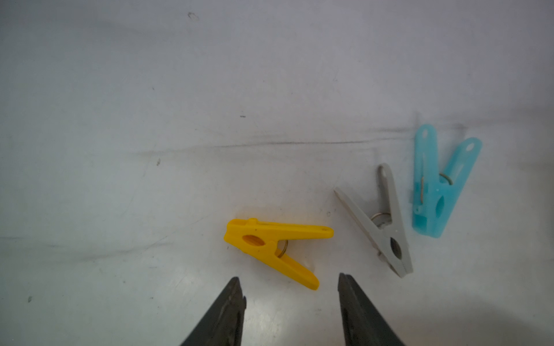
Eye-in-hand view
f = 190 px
Question: Sliding the grey clothespin at <387, 237> straight sideways out of the frame, which way is the shorter trip, right or left?
Answer: right

Question: Which side of the grey clothespin at <387, 237>, right or left in the image, would need padding to protect it from a sideways knock against the yellow clothespin at <254, 236>?
Answer: left

Question: Suppose the planner flips the frame vertically. Which side, left or right, holds the teal-blue clothespin at <437, 188>?
Answer: right

Question: Coming at the yellow clothespin at <254, 236> from the side opposite the teal-blue clothespin at <437, 188>: is that the right or left in the camera image?
Answer: left

